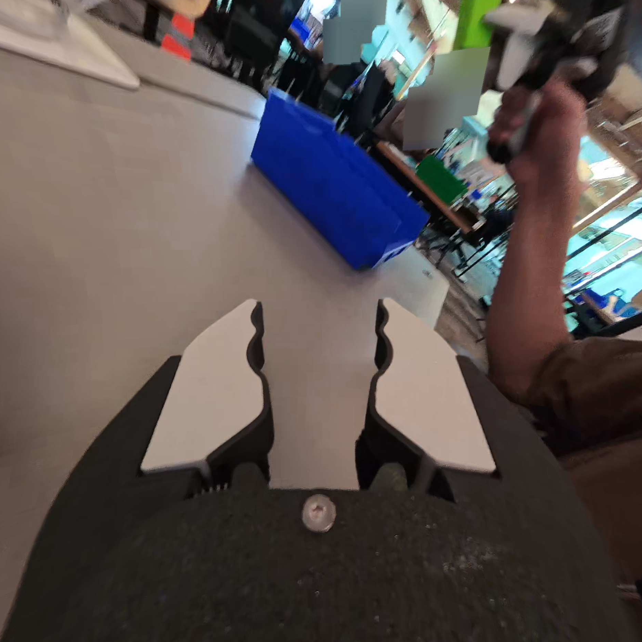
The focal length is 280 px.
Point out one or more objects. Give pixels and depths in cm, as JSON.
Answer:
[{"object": "grey worktop", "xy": [118, 241], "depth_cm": 22.4}]

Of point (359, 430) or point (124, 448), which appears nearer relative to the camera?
point (124, 448)

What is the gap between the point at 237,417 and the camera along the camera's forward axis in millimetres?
70

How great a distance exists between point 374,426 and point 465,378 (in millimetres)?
32

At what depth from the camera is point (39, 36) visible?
32.6cm

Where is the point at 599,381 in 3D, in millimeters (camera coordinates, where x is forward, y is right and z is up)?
(325, 330, -72)

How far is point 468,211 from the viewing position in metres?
1.61

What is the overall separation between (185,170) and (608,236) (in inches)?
271.80

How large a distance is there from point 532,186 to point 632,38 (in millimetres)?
4361

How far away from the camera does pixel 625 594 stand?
0.19 meters

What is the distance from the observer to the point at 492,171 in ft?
7.12

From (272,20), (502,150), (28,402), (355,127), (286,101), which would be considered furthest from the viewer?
(272,20)

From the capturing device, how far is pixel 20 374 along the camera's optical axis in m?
0.14

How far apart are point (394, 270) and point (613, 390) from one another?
1.148ft

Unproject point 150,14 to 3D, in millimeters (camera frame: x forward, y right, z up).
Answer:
(2001, -1228, 2211)

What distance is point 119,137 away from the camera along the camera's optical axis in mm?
305

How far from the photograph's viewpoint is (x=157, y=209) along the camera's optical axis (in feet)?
0.89

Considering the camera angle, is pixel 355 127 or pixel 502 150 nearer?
pixel 502 150
